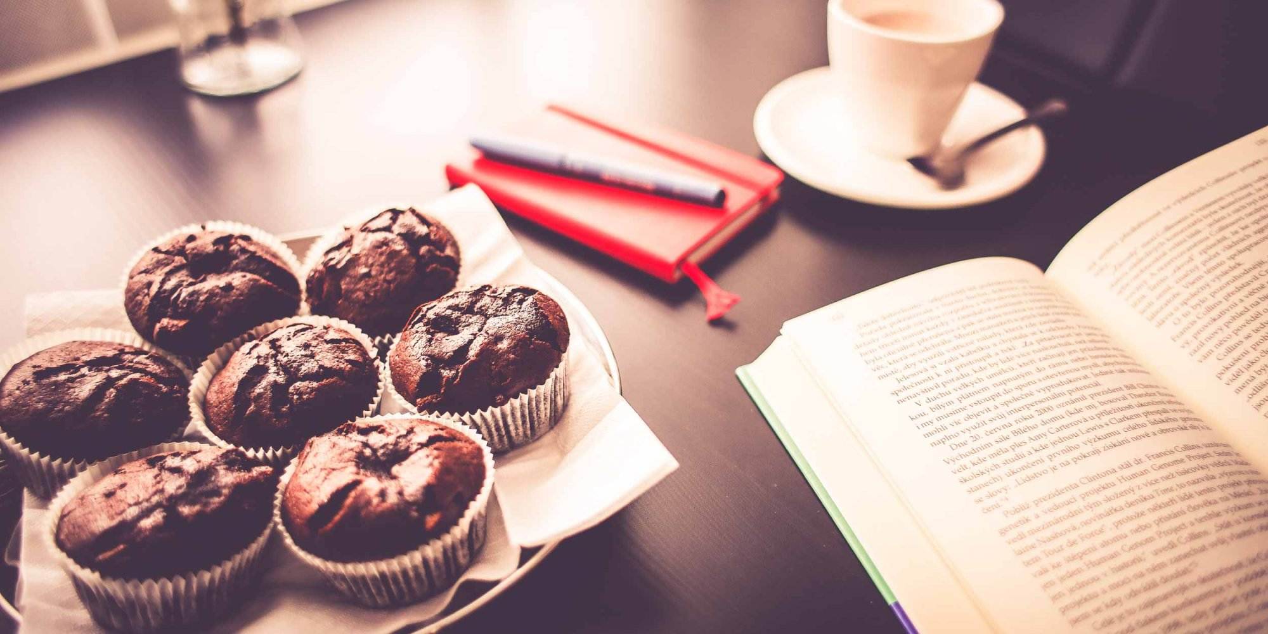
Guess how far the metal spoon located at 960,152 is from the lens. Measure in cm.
About 49.3 cm
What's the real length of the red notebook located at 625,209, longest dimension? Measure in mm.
About 144 mm
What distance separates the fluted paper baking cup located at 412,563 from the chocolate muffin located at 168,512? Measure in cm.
About 7.8 cm
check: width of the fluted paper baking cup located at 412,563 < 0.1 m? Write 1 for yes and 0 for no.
1
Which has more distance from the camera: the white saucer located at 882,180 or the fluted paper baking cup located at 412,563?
The white saucer
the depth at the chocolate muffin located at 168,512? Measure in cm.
About 31.2 cm
